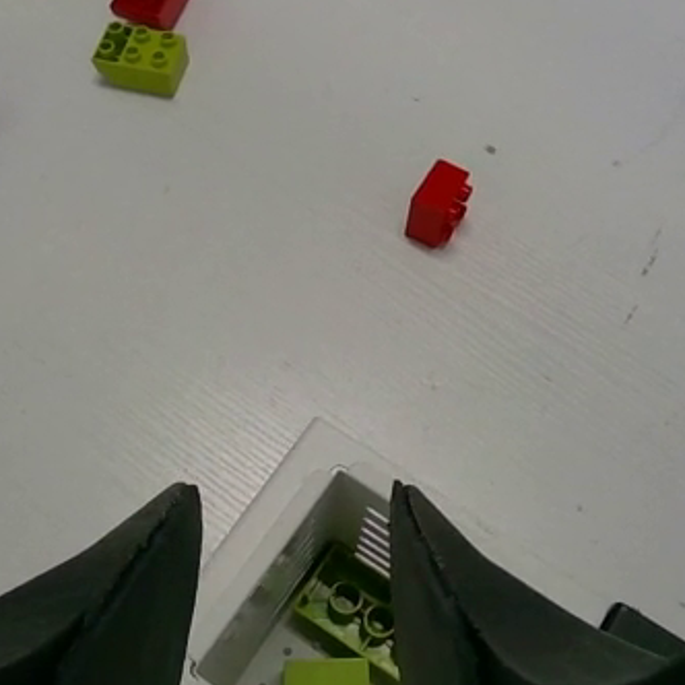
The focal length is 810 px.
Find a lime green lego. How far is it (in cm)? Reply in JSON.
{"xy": [143, 60], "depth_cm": 46.7}
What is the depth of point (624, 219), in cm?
45.3
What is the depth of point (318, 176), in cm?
46.0
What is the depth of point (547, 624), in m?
0.09
